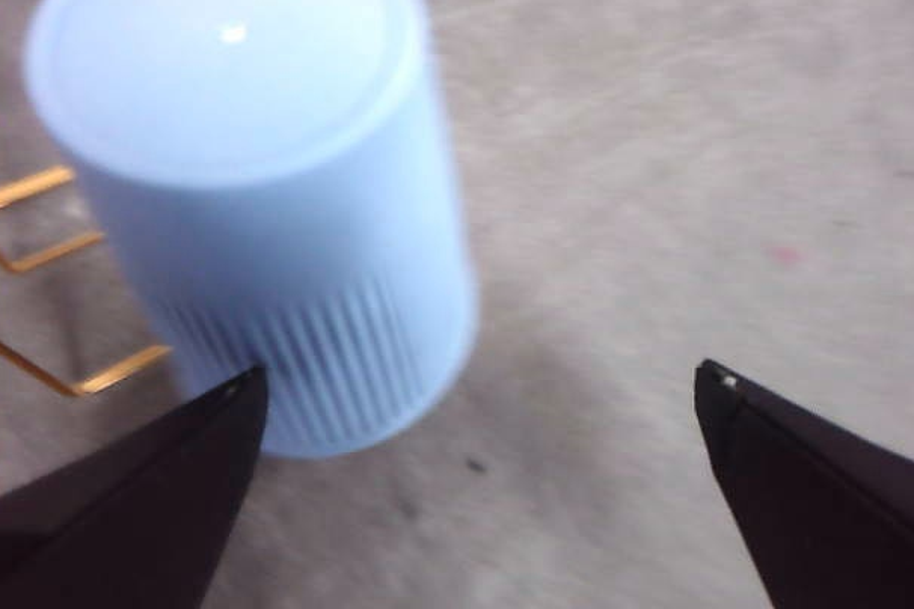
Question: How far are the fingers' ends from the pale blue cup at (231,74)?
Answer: Roughly 3in.

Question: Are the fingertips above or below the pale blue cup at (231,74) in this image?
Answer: Below.

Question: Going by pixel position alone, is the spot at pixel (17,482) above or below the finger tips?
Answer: Below.

